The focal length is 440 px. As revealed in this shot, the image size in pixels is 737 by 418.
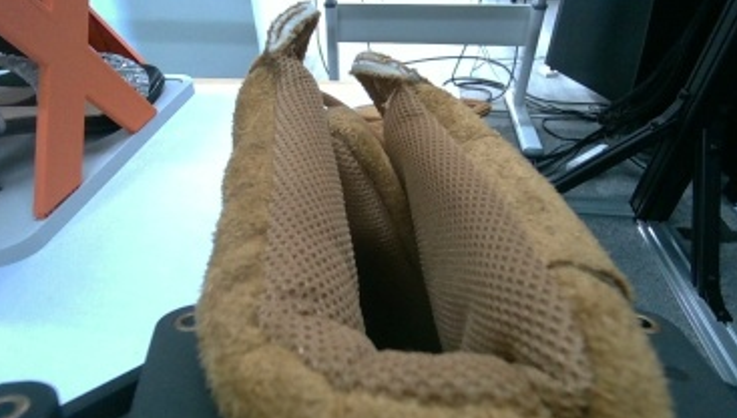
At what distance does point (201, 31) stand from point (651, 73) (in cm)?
152.1

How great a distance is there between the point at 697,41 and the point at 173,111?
128.9 cm

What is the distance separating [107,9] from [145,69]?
1.562m

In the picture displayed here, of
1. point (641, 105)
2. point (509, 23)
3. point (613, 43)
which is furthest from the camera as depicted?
point (509, 23)

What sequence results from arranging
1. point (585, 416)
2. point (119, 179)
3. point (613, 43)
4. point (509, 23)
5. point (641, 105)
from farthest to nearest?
point (509, 23) > point (613, 43) > point (641, 105) > point (119, 179) > point (585, 416)

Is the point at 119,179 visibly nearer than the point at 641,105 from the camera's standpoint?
Yes

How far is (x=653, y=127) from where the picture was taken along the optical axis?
111.5 centimetres

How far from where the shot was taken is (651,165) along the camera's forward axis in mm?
1179

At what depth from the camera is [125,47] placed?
418 millimetres

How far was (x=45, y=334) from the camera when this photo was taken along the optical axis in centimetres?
21.0

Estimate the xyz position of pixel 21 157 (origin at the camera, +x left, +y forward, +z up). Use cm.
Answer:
(26.3, 31.7, 3.9)

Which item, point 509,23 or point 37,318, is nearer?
point 37,318

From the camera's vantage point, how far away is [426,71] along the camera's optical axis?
2.054 meters

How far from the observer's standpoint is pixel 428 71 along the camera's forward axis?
2055 mm

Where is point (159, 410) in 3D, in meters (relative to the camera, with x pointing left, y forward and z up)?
(0.029, 0.059, -0.028)

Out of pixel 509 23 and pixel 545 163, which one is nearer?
pixel 545 163

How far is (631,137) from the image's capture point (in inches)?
45.60

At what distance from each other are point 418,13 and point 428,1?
5.8 cm

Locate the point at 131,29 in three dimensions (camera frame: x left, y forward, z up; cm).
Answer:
(91.5, 165.0, 69.5)

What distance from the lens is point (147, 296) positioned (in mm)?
229

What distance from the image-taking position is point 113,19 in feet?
5.338

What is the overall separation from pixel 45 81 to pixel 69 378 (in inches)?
6.91

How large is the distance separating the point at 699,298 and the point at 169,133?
3.863ft
